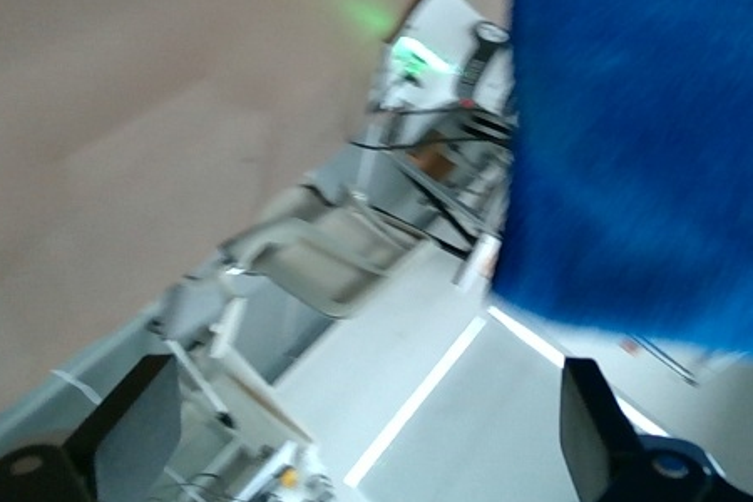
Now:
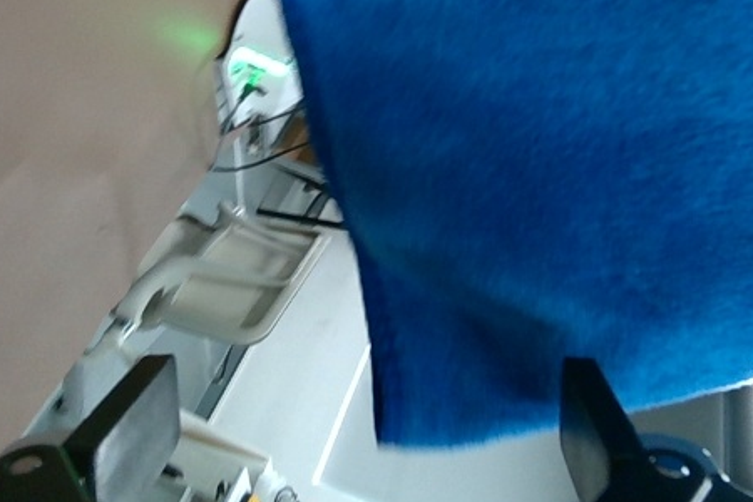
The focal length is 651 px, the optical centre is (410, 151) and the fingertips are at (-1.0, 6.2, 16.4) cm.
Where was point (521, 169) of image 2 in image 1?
[672, 95]
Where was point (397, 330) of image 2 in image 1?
[533, 208]
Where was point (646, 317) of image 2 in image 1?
[751, 253]
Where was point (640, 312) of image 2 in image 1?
[746, 246]
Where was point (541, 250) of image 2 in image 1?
[671, 169]
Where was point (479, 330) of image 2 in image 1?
[599, 229]
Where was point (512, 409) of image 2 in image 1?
[610, 302]
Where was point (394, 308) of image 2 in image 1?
[534, 191]
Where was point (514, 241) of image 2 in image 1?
[649, 156]
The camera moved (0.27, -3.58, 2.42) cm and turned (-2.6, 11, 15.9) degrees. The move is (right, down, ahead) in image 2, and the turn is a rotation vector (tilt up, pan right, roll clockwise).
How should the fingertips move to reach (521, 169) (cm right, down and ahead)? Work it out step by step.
Match in image 1: (672, 95)
Lens distortion: small
Without the rotation = (672, 95) rotated by (2.6, -11, -15.9) degrees = (511, 19)
Parallax in y = 19 - 169 = -150 px
Pixels from centre = 19 - 151 = -132 px
Depth = (focal length · move down - pixels from centre · move ahead) / parallax = (651 · (-3.58) - (-132) · 2.42) / (-150) = (-2330.58 - (-319.44)) / (-150) = -2011.14 / (-150) = 13.4 cm
Right of the camera = (x - centre x) · depth / focal length = (521 - 410) · 13.4 / 651 = 2.3 cm
Down from the camera = (y - centre y) · depth / focal length = (169 - 151) · 13.4 / 651 = 0.4 cm
From the fingertips = (right, down, depth) - fingertips = (2.3, 0.4, 13.4) - (-1.0, 6.2, 16.4) = (3.3, -5.8, -3.0) cm
Between the fingers? no
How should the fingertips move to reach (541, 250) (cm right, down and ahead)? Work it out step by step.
Match in image 1: (671, 169)
Lens distortion: small
Without the rotation = (671, 169) rotated by (2.6, -11, -15.9) degrees = (528, 88)
Parallax in y = 88 - 250 = -162 px
Pixels from centre = 88 - 151 = -63 px
Depth = (focal length · move down - pixels from centre · move ahead) / parallax = (651 · (-3.58) - (-63) · 2.42) / (-162) = (-2330.58 - (-152.46)) / (-162) = -2178.12 / (-162) = 13.4 cm
Right of the camera = (x - centre x) · depth / focal length = (541 - 410) · 13.4 / 651 = 2.7 cm
Down from the camera = (y - centre y) · depth / focal length = (250 - 151) · 13.4 / 651 = 2.0 cm
From the fingertips = (right, down, depth) - fingertips = (2.7, 2.0, 13.4) - (-1.0, 6.2, 16.4) = (3.7, -4.2, -3.0) cm
Between the fingers? no
